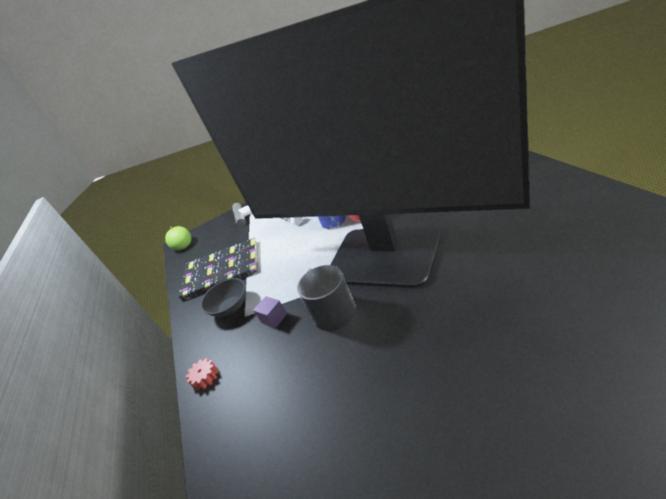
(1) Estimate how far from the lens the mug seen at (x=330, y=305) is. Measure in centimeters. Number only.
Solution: 69.0
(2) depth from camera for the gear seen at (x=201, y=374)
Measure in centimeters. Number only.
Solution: 71.9
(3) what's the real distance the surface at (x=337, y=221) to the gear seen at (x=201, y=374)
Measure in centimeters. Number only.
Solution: 45.7
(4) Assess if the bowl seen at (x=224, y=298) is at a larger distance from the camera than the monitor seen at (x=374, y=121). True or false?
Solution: true
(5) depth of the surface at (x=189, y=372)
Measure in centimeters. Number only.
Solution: 73.8
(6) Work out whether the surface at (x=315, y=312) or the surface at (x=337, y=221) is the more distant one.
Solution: surface at (x=337, y=221)
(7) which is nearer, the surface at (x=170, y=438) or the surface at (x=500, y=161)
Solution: surface at (x=500, y=161)
